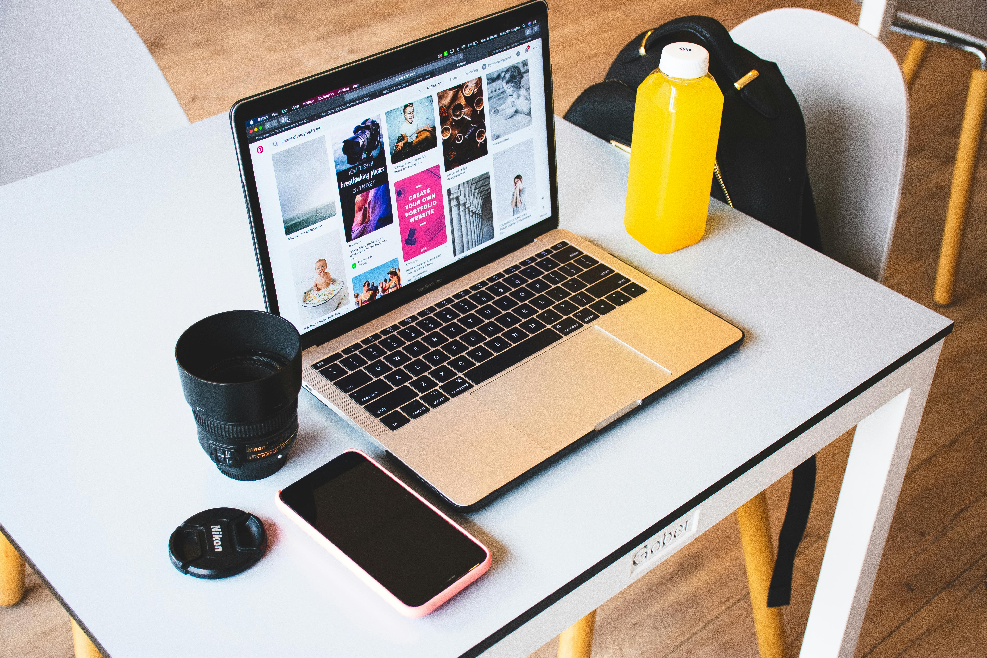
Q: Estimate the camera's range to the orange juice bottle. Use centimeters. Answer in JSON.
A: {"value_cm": 106.9}
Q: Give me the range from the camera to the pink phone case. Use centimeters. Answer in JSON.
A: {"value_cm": 84.7}
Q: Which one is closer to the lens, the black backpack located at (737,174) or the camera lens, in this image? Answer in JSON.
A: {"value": "camera lens"}
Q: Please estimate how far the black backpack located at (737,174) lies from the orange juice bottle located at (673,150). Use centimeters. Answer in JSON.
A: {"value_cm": 16.0}
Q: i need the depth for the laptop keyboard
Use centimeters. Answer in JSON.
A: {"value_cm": 101.7}
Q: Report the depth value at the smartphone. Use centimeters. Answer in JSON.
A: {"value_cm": 87.6}
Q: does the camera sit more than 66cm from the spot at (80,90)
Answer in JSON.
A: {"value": true}
